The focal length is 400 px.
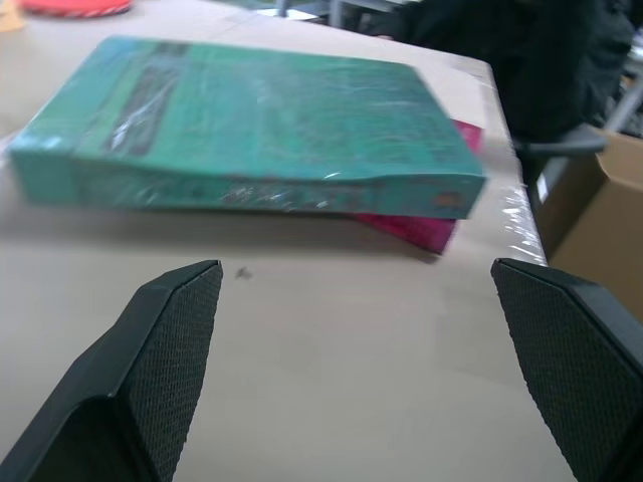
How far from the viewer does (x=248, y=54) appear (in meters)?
0.305

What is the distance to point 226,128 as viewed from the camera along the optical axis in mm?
225

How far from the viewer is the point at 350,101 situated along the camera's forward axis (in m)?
0.266

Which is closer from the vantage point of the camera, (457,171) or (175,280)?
(175,280)

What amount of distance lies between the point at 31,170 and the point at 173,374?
0.177 m

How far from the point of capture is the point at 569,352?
0.071m

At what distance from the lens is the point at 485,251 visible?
251mm

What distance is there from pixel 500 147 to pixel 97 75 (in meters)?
0.335

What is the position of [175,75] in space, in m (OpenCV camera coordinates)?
(-0.098, -0.113, 0.263)

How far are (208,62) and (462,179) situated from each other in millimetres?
199

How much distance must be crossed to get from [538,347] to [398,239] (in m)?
0.169

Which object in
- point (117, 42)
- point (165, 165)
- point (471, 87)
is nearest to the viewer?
point (165, 165)

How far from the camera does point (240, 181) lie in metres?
0.199

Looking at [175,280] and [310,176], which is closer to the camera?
[175,280]

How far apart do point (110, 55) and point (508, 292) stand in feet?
0.974

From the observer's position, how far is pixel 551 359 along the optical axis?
76mm

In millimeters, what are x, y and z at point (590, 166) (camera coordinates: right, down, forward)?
(652, -188, 947)

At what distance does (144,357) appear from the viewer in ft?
0.198

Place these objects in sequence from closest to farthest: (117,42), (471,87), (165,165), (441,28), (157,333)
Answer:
(157,333) < (165,165) < (117,42) < (471,87) < (441,28)

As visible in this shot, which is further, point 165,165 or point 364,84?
point 364,84

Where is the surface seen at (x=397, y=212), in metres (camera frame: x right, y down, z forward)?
(0.042, -0.017, 0.221)

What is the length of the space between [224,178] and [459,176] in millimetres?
122

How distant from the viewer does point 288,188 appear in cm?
20.4
